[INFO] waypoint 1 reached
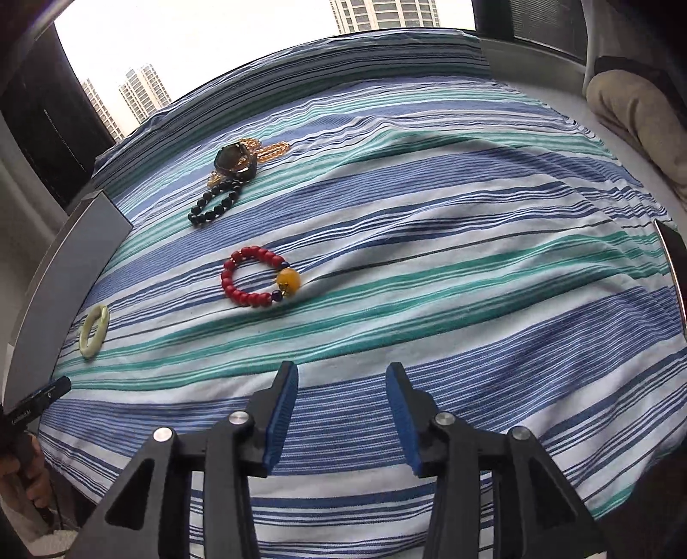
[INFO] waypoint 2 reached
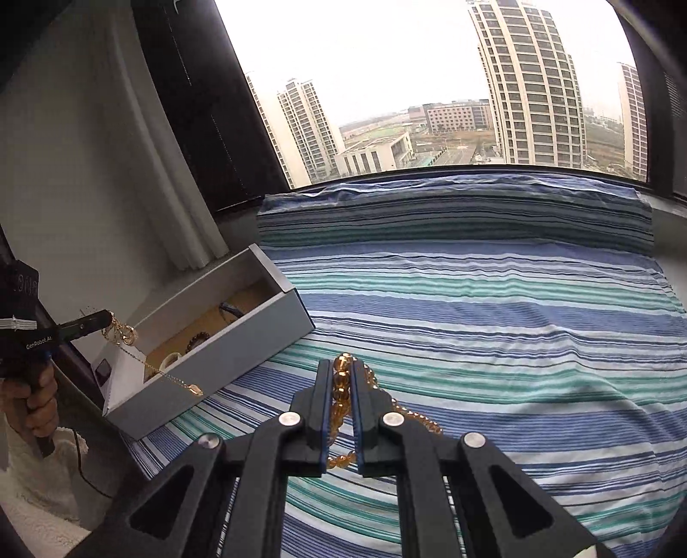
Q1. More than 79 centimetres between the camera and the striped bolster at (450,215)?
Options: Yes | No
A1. No

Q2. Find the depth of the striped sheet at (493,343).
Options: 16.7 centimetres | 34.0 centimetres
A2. 34.0 centimetres

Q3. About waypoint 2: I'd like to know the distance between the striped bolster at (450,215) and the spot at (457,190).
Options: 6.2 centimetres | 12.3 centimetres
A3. 6.2 centimetres

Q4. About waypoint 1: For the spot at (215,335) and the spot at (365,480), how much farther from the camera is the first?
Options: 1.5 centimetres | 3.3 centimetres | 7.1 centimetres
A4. 7.1 centimetres

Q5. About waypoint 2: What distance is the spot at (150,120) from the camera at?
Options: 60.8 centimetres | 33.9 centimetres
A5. 60.8 centimetres

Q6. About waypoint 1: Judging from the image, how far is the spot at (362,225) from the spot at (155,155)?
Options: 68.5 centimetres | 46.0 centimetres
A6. 68.5 centimetres

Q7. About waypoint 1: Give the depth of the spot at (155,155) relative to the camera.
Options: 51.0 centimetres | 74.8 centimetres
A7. 51.0 centimetres

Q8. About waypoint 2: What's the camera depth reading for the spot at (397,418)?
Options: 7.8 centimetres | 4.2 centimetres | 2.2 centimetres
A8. 7.8 centimetres

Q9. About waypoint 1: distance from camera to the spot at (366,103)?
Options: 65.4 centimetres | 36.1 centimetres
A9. 36.1 centimetres

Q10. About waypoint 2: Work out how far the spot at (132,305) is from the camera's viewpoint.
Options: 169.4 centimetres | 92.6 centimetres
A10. 92.6 centimetres

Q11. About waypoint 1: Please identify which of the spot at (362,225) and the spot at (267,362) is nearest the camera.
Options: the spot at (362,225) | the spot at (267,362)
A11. the spot at (267,362)

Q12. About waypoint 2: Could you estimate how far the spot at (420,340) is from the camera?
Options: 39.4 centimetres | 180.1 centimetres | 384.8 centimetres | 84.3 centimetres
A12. 39.4 centimetres

